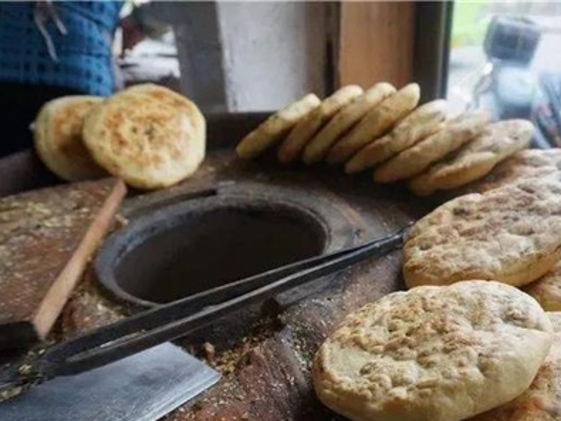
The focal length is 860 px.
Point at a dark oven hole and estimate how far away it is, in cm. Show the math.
Pixel: (216, 251)
Edges: (114, 273), (318, 225)
Apparent span = √((318 - 114)² + (273 - 225)²) = 210 px
Actual span ≈ 18.6 cm
Depth = focal length · actual span / apparent span = 860 · 18.6 / 210 = 76.2 cm
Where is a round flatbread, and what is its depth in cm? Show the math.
Pixel: (432, 356)
Edges: (316, 384), (548, 327)
Apparent span = √((548 - 316)² + (384 - 327)²) = 239 px
Actual span ≈ 13.5 cm
Depth = focal length · actual span / apparent span = 860 · 13.5 / 239 = 48.6 cm
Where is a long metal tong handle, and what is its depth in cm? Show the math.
Pixel: (208, 312)
Edges: (46, 371), (404, 232)
Apparent span = √((404 - 46)² + (371 - 232)²) = 384 px
Actual span ≈ 25.0 cm
Depth = focal length · actual span / apparent span = 860 · 25.0 / 384 = 56.0 cm
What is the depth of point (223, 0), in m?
1.003
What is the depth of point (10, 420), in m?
0.515
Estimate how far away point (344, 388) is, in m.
0.483
